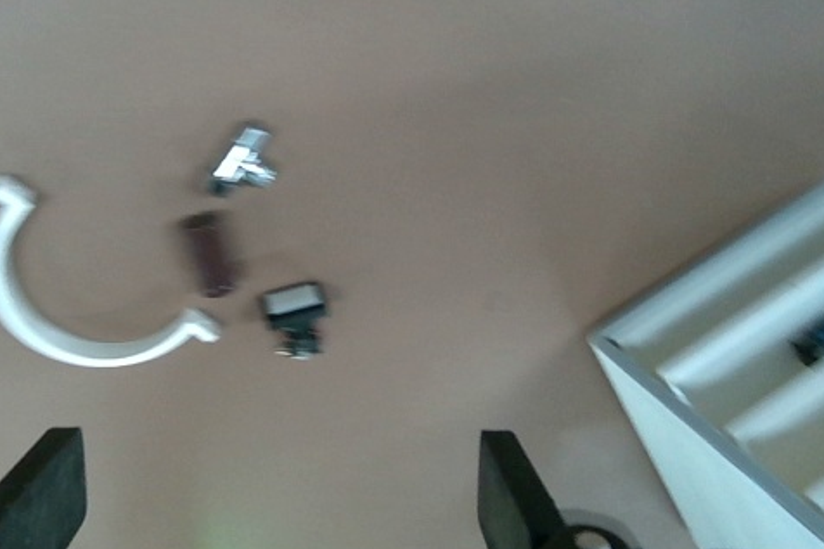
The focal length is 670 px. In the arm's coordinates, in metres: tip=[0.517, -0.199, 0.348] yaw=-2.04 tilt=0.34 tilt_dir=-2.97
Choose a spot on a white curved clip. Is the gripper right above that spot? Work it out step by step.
White curved clip: pixel (16, 200)
Going straight down, the gripper lands at: (208, 135)
Offset right in the picture: about -0.138 m
Offset up in the picture: about -0.034 m
Picture right, in the arm's axes = (cos(yaw), sin(yaw)) = (cos(-2.04), sin(-2.04)) = (-0.452, -0.892)
Picture up, in the arm's axes = (-sin(yaw), cos(yaw)) = (0.892, -0.452)
Move = offset right * picture right + offset up * picture up = -0.138 * (-0.452, -0.892) + (-0.034) * (0.892, -0.452) = (0.032, 0.138) m
Target = tip + move = (0.517, -0.199) + (0.032, 0.138) = (0.549, -0.061) m
Length of the move = sqrt(0.032^2 + 0.138^2) = 0.142 m
Lined up (within 0.02 m)? 0.142 >= 0.02, so no
